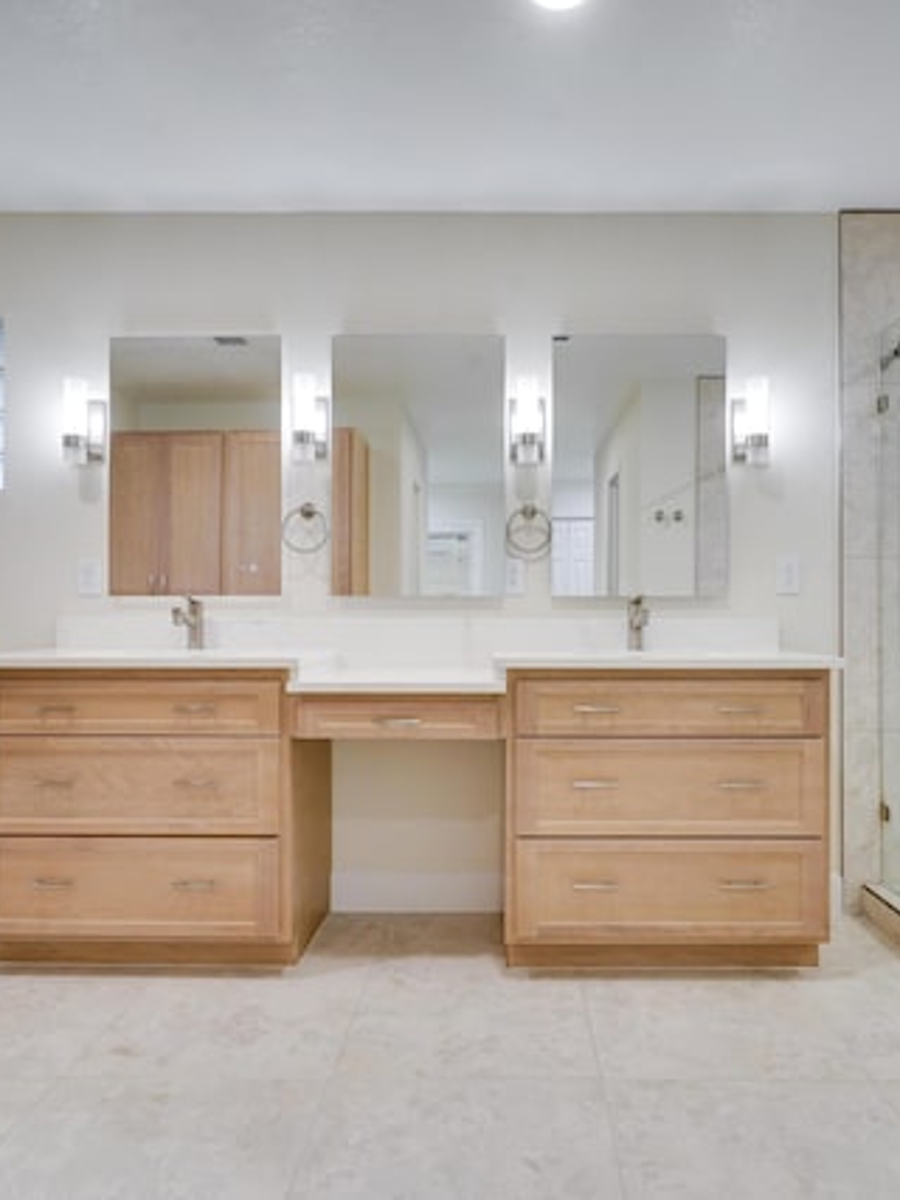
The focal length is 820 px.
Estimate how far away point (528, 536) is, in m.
2.65
